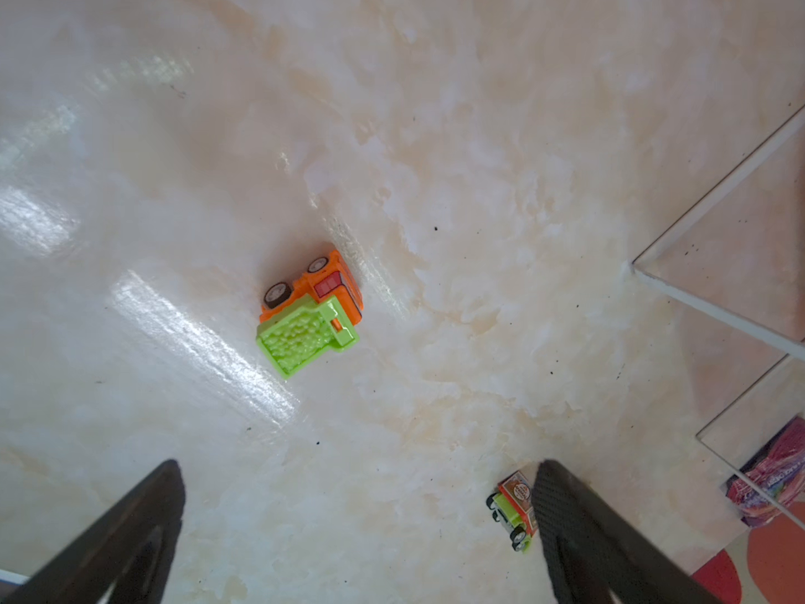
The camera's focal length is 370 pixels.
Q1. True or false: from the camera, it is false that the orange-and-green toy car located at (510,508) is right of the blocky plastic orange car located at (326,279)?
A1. False.

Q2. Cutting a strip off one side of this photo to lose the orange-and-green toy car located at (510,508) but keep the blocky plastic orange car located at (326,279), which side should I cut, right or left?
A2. Right.

